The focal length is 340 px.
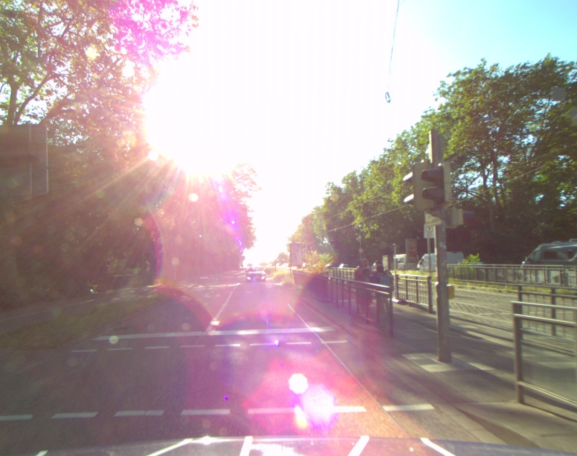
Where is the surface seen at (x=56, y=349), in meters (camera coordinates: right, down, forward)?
(-4.99, 2.58, 6.58)

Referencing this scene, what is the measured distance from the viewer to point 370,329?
7794 millimetres

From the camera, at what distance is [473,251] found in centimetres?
4002

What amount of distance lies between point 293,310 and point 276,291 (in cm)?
816

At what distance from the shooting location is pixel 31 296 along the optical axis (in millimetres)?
13019

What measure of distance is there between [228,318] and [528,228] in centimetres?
3459

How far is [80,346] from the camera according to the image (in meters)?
7.07

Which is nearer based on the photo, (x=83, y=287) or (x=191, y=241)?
(x=83, y=287)

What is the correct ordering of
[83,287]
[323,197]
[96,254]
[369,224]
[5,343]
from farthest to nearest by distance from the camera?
[323,197], [369,224], [96,254], [83,287], [5,343]

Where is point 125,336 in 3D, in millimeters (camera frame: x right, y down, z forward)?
(-4264, 2795, 8194)

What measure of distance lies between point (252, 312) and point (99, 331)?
5024 mm

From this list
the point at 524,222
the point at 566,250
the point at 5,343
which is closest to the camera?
the point at 5,343

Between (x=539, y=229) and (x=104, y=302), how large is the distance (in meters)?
35.3

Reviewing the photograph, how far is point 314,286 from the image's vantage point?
48.2ft

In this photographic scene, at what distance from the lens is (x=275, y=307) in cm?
1352

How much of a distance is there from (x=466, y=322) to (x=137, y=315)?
33.9 feet

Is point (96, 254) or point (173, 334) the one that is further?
point (96, 254)

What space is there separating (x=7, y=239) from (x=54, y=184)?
707 centimetres

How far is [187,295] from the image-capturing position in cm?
1929

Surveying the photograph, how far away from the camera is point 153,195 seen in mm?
20802

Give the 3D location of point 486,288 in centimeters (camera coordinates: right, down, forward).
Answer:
(966, 308, 1815)

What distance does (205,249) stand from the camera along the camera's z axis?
70.0m
